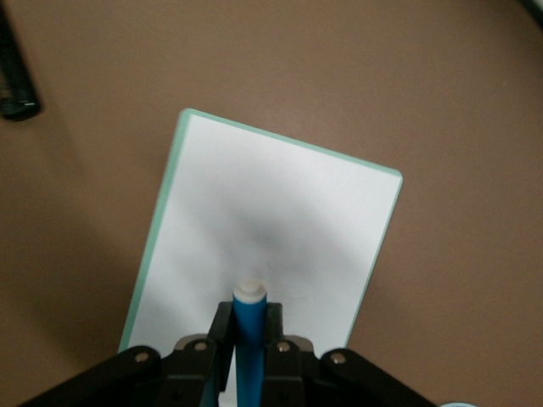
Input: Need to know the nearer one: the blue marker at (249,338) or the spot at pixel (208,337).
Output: spot at pixel (208,337)
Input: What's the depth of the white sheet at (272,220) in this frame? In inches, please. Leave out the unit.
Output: 12.7
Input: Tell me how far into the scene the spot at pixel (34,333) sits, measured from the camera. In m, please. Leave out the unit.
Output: 0.346
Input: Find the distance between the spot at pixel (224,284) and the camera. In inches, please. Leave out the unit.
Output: 13.0
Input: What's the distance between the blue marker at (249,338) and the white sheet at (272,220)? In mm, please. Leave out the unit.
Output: 178
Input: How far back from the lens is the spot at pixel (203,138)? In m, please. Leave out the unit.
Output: 0.321
